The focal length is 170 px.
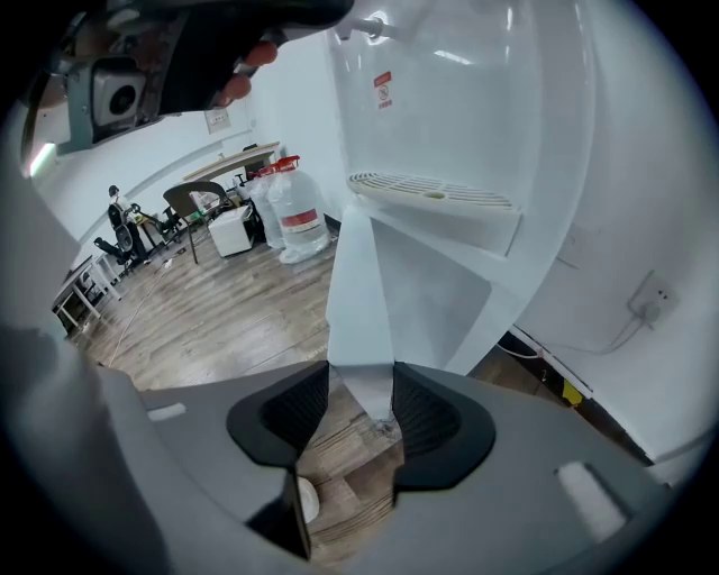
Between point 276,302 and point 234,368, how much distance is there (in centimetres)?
30.9

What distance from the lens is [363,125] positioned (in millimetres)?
176

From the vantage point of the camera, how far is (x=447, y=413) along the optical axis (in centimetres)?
5.0

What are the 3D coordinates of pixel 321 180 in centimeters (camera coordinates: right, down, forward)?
(-25.3, -66.7, 99.8)

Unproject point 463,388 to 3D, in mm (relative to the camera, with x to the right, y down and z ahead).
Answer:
(43, 44, 57)

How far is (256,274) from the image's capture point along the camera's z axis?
865 mm

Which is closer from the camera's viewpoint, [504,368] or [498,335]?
[498,335]

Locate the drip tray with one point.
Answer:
(433, 192)

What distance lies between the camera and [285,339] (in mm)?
536

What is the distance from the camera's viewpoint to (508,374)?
34.6 centimetres

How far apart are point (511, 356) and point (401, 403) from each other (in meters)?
0.535

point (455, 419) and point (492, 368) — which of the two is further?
point (492, 368)

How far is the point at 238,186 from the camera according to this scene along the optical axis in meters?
2.645

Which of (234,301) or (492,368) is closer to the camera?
(492,368)

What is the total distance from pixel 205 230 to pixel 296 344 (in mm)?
2769

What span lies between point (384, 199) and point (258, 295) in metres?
0.780

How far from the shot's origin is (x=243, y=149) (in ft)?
7.940

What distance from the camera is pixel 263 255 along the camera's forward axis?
1.024 m
